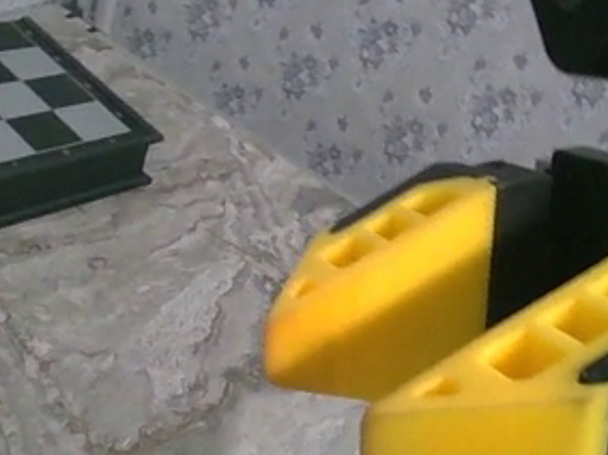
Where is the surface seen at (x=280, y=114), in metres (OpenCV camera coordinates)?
(-0.024, -0.108, 0.825)

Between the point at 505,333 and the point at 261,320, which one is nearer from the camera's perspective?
the point at 505,333

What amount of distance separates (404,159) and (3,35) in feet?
1.174

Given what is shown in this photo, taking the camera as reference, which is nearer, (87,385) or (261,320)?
(87,385)

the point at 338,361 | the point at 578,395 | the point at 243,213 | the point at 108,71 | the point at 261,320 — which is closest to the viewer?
the point at 578,395

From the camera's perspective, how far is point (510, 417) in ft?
0.423

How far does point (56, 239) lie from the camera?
1.829 feet

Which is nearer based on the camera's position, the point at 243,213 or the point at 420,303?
the point at 420,303

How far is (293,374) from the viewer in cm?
17.7

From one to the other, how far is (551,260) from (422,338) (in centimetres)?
3.8

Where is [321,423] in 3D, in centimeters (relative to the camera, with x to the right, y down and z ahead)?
(1.0, 12.0, 51.1)

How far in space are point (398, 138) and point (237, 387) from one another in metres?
0.339

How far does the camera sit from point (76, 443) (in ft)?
1.438

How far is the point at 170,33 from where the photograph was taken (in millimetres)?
856

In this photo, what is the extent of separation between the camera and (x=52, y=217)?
0.573 meters

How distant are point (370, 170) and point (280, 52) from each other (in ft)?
0.456

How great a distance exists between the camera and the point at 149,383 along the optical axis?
0.489m

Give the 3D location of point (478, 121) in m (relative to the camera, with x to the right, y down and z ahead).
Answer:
(0.146, -0.089, 0.729)

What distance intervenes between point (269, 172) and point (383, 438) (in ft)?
1.905

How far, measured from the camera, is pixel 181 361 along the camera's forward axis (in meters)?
0.511

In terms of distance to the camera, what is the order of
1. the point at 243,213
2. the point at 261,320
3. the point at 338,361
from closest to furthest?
the point at 338,361 → the point at 261,320 → the point at 243,213

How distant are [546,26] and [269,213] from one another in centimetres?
48.4

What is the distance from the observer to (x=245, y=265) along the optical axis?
1.986 feet
